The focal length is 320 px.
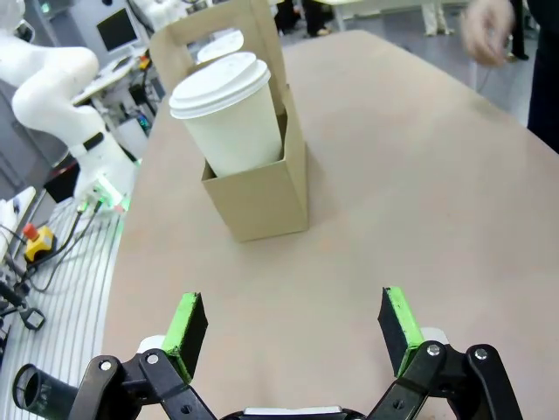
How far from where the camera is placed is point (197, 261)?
34.7cm

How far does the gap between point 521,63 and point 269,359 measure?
3.47 meters

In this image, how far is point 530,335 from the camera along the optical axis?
7.27 inches

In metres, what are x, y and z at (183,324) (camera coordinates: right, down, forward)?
(-0.036, 0.040, 0.111)

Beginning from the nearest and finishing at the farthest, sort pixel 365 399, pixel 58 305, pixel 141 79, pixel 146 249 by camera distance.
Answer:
1. pixel 365 399
2. pixel 146 249
3. pixel 58 305
4. pixel 141 79

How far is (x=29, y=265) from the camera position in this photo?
0.68 meters

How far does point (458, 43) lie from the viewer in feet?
9.09

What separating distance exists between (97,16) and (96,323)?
5766mm

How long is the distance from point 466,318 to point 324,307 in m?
0.12

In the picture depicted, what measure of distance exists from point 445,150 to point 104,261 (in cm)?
67.4

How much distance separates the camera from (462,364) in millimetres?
84

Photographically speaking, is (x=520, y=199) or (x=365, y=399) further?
(x=520, y=199)

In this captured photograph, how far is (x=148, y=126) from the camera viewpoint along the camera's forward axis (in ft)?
7.30

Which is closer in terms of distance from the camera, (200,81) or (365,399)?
(365,399)

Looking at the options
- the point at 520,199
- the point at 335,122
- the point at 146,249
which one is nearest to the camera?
the point at 520,199

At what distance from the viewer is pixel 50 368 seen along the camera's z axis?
458 mm

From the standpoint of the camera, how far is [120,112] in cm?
209.1

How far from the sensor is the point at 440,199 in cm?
30.7

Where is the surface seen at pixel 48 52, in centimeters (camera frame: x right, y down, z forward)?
(-54.0, -38.6, 52.7)

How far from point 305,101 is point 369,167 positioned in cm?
22.9

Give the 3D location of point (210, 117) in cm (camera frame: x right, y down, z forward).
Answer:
(-5.4, -7.9, 24.1)

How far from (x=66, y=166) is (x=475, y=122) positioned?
2332 millimetres

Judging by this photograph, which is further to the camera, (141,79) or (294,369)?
(141,79)
